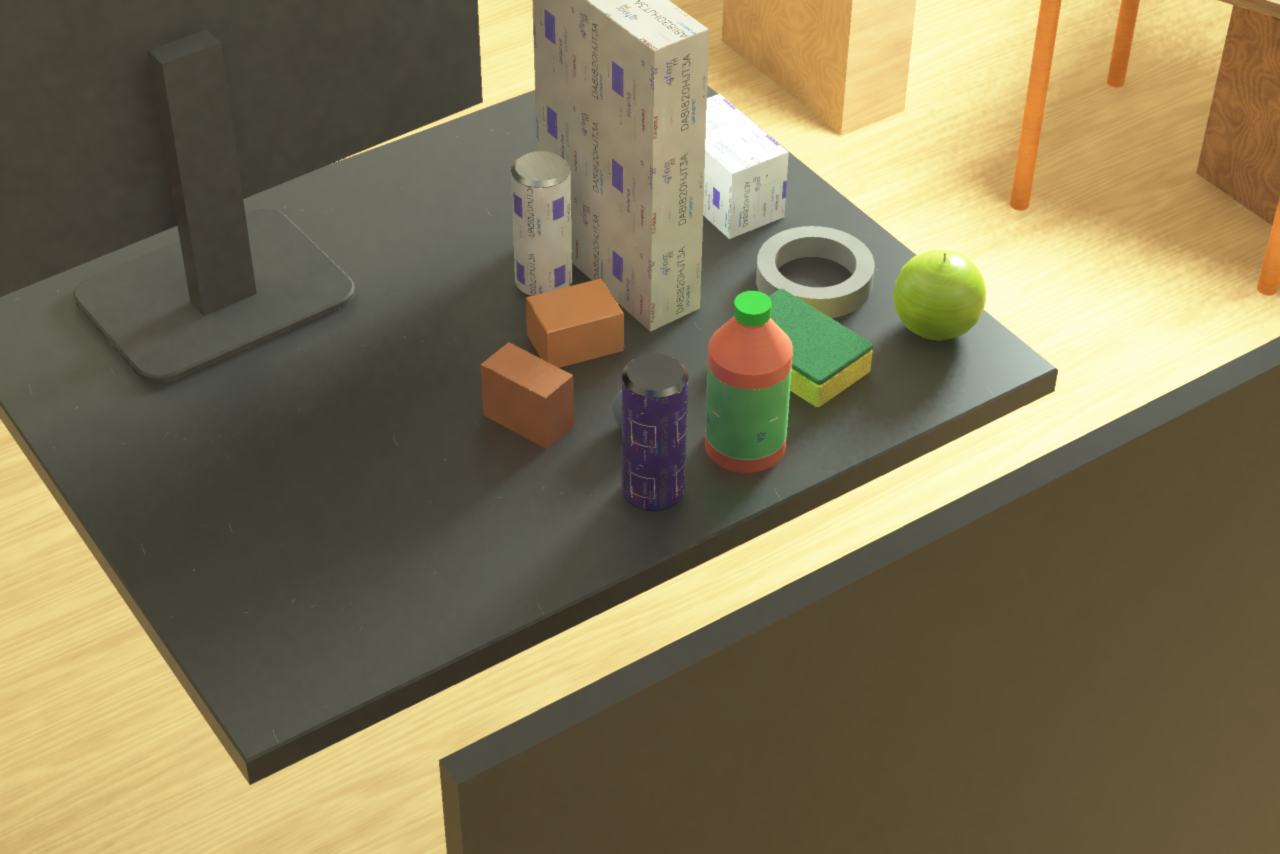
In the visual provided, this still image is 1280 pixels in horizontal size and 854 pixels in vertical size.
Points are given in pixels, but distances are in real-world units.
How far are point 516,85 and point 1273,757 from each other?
6.527 ft

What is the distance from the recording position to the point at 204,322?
1.984 m

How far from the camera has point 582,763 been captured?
3.991 feet

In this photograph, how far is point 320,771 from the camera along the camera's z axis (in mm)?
2462

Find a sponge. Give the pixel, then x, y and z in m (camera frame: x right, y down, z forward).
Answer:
[819,349], at (0.158, -0.068, 1.928)

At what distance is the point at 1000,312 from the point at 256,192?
138.0 centimetres

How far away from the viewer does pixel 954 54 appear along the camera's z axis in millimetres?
3550

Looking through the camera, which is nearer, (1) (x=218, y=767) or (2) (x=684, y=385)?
(2) (x=684, y=385)

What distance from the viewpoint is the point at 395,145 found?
2.206 meters

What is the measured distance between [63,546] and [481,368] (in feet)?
3.424

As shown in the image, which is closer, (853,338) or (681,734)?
(681,734)

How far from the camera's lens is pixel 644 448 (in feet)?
5.816

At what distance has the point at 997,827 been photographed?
157.7 centimetres

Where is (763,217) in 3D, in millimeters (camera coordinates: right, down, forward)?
(119, -201, 2105)

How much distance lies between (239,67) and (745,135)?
1.603 ft

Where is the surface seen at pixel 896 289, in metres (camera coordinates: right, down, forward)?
(0.230, -0.123, 1.968)

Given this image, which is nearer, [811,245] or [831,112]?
[811,245]

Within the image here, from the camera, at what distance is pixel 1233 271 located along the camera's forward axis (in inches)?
123.61
